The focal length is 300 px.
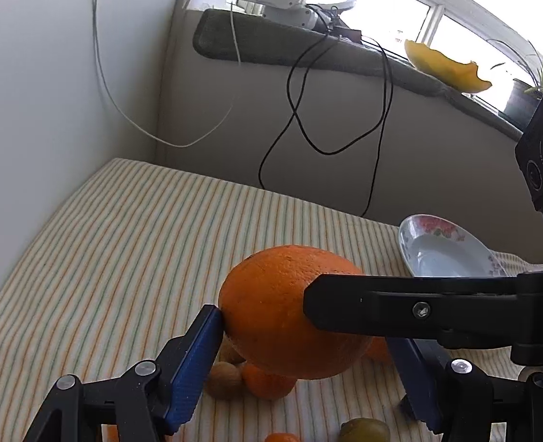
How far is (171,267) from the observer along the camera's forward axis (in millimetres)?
239

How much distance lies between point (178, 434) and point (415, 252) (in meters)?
0.298

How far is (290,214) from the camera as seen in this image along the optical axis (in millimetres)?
332

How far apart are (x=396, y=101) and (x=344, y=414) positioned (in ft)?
1.524

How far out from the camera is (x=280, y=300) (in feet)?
0.304

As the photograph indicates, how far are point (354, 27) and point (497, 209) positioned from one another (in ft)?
3.014

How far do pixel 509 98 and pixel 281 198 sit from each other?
639mm

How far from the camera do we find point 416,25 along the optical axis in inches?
36.92

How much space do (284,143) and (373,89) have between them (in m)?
0.180

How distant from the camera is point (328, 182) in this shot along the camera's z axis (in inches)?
21.60

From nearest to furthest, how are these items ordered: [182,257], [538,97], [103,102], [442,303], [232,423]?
[442,303], [232,423], [182,257], [103,102], [538,97]

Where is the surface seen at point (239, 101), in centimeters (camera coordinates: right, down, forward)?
(-5.7, -19.8, 46.2)

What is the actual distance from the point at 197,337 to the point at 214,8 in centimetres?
48.6

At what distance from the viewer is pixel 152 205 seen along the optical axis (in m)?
0.291

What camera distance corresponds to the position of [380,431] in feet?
0.444

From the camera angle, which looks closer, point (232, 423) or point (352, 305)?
point (352, 305)

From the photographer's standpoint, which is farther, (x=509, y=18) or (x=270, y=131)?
(x=509, y=18)

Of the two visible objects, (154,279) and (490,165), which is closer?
(154,279)

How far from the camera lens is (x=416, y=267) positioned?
0.292 m

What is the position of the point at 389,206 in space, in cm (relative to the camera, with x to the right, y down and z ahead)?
(24.1, -3.1, 57.1)

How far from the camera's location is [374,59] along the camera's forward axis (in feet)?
1.317

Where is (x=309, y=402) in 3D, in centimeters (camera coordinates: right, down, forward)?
(2.3, 12.5, 17.4)

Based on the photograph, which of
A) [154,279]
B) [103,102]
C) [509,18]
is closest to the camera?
[154,279]
